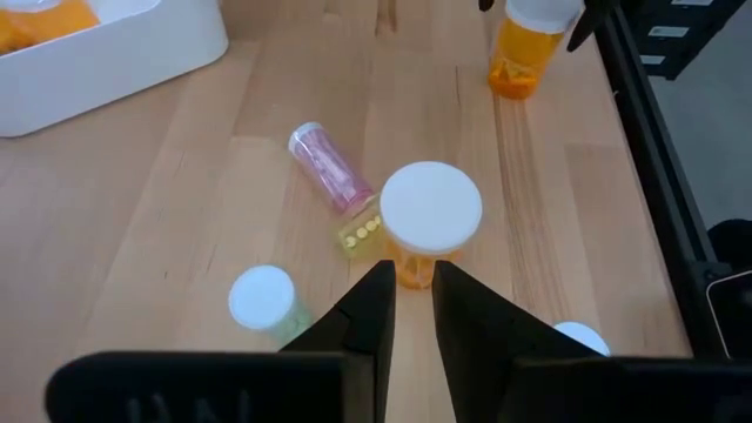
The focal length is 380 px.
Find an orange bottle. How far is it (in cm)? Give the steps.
Pixel: (538, 19)
Edge pixels: (497, 36), (554, 52)
Span in pixels = √((554 - 497)² + (52 - 36)²) = 59 px
Physical span ≈ 3.9 cm
Distance from the camera = focal length · physical span / span in pixels = 380 · 3.9 / 59 = 25.1 cm
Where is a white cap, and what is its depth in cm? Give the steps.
Pixel: (431, 205)
Edge pixels: (381, 207), (481, 207)
Span in pixels = 481 - 381 = 100 px
Physical span ≈ 4.4 cm
Distance from the camera = focal length · physical span / span in pixels = 380 · 4.4 / 100 = 16.7 cm
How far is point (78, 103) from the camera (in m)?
0.269
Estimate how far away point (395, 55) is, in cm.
31.1
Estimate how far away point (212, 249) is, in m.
0.228
